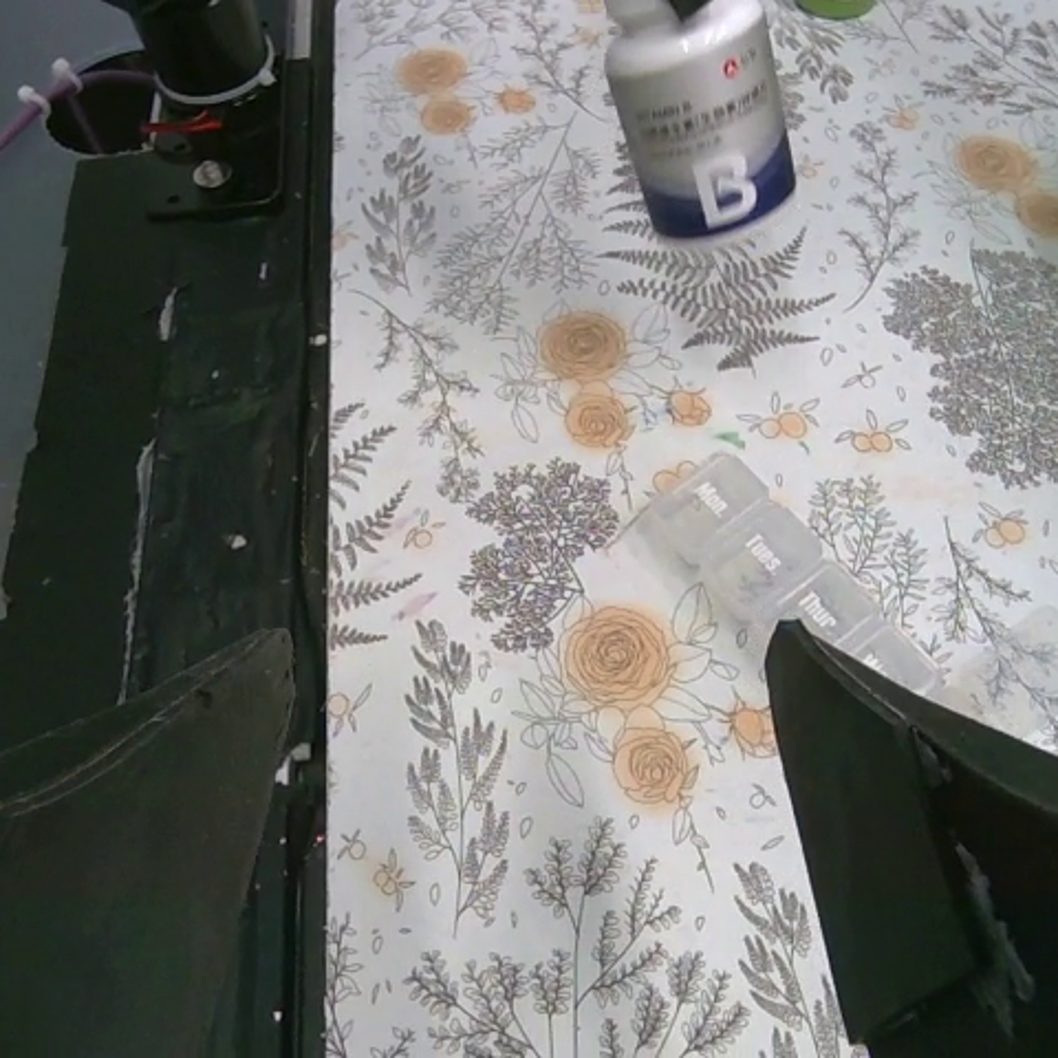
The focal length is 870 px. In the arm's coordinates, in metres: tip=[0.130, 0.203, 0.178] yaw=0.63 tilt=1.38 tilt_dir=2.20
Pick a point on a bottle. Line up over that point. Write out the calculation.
Bottle: at (693, 71)
Spot straight below the gripper: (549, 833)
Error right in the picture: about 0.045 m
Error up in the picture: about 0.180 m
Picture right, in the arm's axes = (cos(yaw), sin(yaw)) = (cos(0.63), sin(0.63)) = (0.808, 0.589)
Picture up, in the arm's axes = (-sin(yaw), cos(yaw)) = (-0.589, 0.808)
Move = error right * picture right + error up * picture up = 0.045 * (0.808, 0.589) + 0.180 * (-0.589, 0.808) = (-0.070, 0.172) m
New position = tip + move = (0.130, 0.203) + (-0.070, 0.172) = (0.060, 0.375) m
Distance to move = sqrt((-0.070)^2 + 0.172^2) = 0.186 m
Lined up already (within 0.02 m)? 0.186 >= 0.02, so no
